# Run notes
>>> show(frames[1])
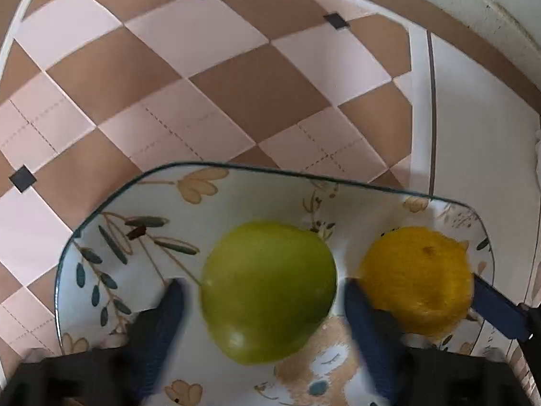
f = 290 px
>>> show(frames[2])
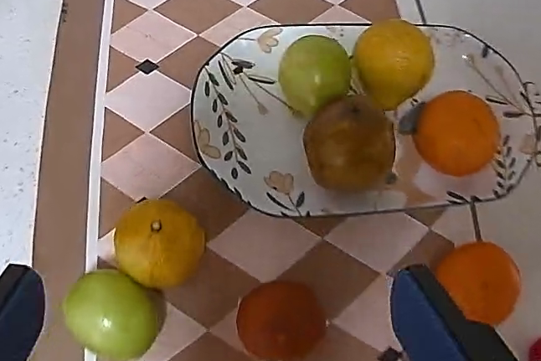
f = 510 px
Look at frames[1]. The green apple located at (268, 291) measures 5 centimetres across.
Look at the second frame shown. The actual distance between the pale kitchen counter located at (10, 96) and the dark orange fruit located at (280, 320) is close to 28 centimetres.
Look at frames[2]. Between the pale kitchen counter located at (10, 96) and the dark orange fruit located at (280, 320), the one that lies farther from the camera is the pale kitchen counter.
